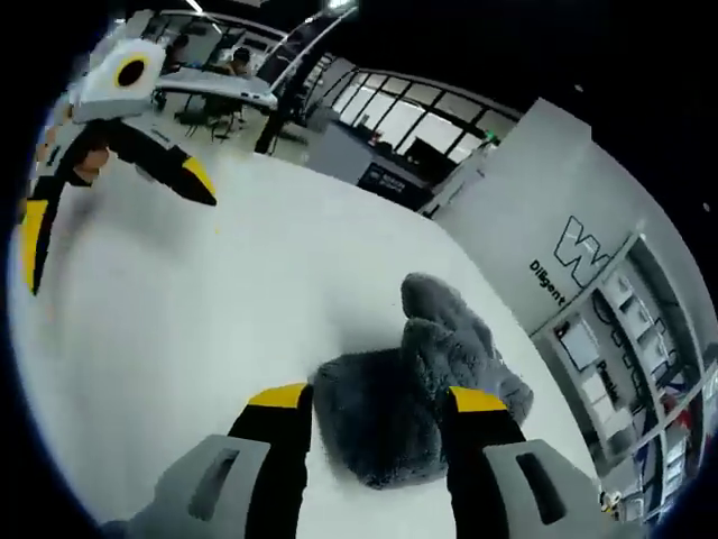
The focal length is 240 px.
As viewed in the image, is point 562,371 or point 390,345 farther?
point 562,371

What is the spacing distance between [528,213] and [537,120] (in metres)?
1.151

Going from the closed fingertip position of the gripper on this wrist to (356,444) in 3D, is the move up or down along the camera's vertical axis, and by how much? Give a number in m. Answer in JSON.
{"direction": "down", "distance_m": 0.048}

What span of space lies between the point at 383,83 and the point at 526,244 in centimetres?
495.2

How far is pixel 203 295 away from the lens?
0.527ft

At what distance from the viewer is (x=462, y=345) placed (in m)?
0.146

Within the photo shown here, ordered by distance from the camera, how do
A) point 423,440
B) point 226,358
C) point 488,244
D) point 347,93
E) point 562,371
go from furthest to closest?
point 347,93
point 488,244
point 562,371
point 226,358
point 423,440

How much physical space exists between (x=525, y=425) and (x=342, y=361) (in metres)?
0.384

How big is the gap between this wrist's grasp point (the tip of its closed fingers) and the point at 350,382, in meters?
0.039

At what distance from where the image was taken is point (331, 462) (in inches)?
5.12

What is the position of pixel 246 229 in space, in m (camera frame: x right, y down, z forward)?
(-0.150, -0.060, 0.249)

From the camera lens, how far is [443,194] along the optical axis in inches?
88.40

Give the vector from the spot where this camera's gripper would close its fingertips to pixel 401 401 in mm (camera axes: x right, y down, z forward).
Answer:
(7, 22, 8)

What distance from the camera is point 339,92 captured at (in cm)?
473.7

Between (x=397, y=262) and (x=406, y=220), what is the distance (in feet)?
0.957

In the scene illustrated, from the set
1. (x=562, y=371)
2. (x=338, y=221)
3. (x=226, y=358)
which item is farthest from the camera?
(x=562, y=371)

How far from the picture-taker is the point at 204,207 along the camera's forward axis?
227 mm

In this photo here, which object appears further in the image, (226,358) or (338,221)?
(338,221)

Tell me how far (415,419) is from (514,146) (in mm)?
2839

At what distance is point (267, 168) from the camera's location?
39.7cm

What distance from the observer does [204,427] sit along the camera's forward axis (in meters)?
0.097

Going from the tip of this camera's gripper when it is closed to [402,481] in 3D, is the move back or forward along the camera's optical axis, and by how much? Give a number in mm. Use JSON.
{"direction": "back", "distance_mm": 26}

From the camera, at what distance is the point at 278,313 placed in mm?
201

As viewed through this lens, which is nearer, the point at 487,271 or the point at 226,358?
the point at 226,358

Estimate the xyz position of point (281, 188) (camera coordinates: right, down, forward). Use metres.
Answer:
(-0.160, -0.161, 0.371)

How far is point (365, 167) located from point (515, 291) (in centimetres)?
190.4

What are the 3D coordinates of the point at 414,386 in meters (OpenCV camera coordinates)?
(0.026, 0.066, 0.135)
